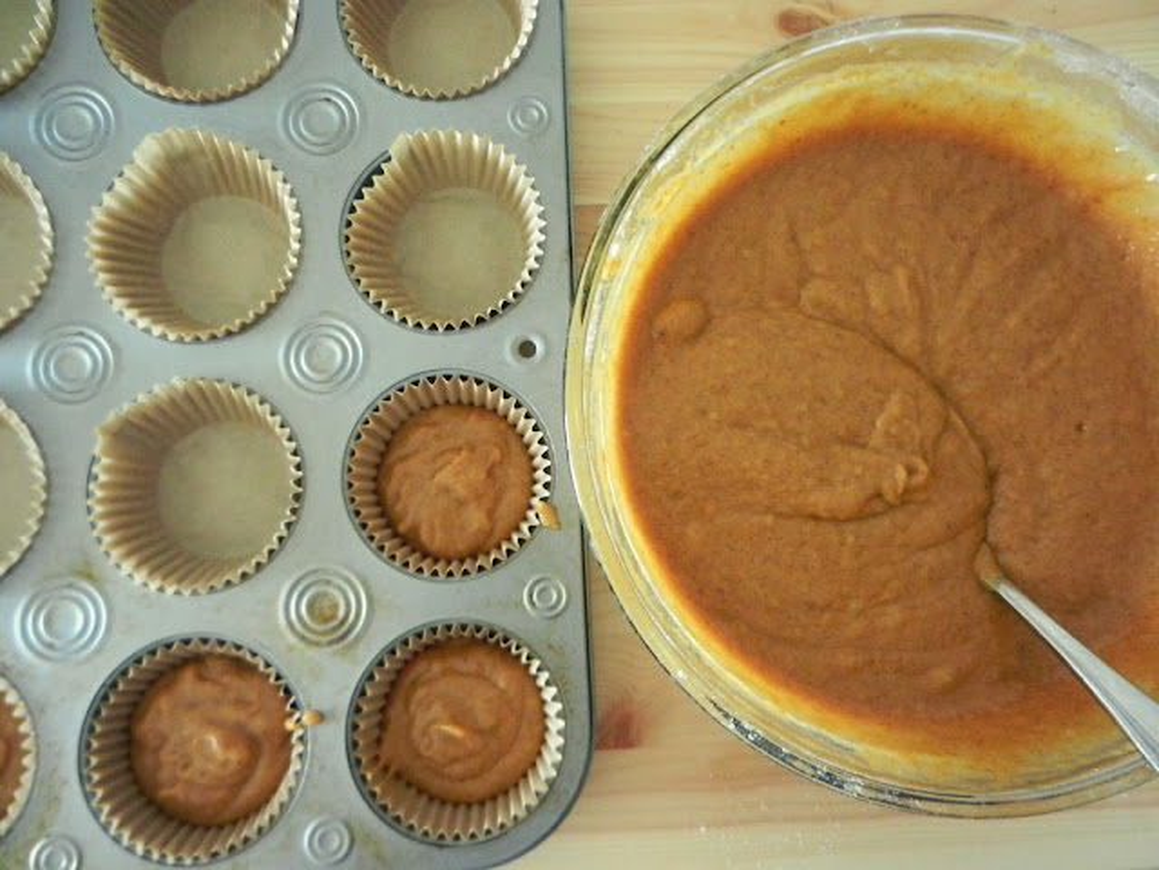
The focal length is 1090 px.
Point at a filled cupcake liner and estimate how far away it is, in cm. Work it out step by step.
Position in the image: (124, 785)
Opposite edges: (158, 646), (180, 863)
Span in the image = √((180 − 158)² + (863 − 646)²) = 218 px
True span ≈ 6.7 cm
Depth = focal length × true span ÷ span in the image = 1090 × 6.7 ÷ 218 = 33.5 cm
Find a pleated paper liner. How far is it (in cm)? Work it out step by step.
Position in the image: (194, 486)
Opposite edges: (122, 570), (265, 401)
Span in the image = √((265 − 122)² + (570 − 401)²) = 221 px
True span ≈ 7.1 cm
Depth = focal length × true span ÷ span in the image = 1090 × 7.1 ÷ 221 = 35.0 cm
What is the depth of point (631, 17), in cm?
36.5
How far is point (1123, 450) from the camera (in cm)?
28.7
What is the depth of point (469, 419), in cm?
35.2
